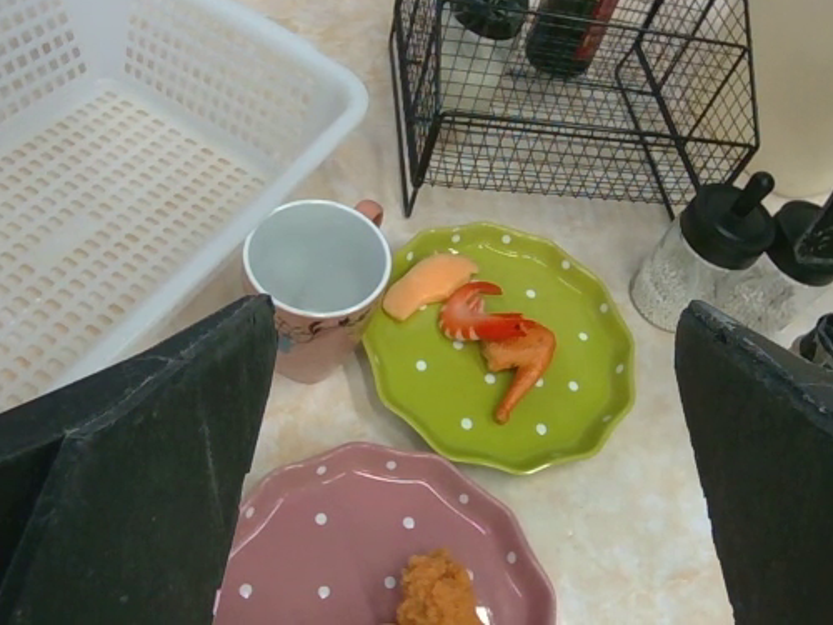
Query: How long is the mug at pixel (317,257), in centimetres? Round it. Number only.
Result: 11
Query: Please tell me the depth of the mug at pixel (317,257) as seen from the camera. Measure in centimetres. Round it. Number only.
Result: 45
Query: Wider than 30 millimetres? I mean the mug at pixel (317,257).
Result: Yep
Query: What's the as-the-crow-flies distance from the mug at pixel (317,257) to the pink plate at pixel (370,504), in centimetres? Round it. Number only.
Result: 15
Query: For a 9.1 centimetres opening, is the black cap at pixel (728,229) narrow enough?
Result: Yep
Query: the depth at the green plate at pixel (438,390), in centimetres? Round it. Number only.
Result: 47
